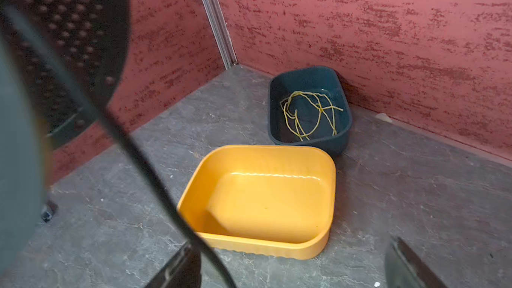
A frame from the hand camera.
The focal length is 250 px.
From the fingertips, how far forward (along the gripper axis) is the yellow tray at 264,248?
approximately 6.7 in
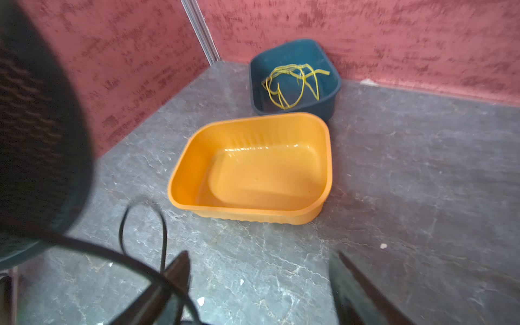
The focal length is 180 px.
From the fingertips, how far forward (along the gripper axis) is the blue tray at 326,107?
approximately 10.1 in
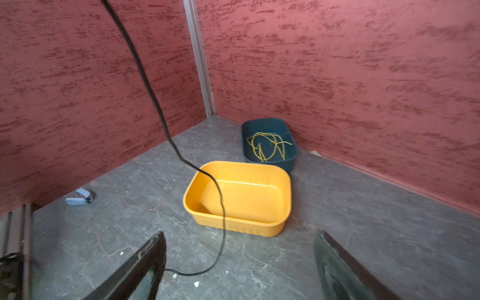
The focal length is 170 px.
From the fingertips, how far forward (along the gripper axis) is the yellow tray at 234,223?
approximately 7.2 in
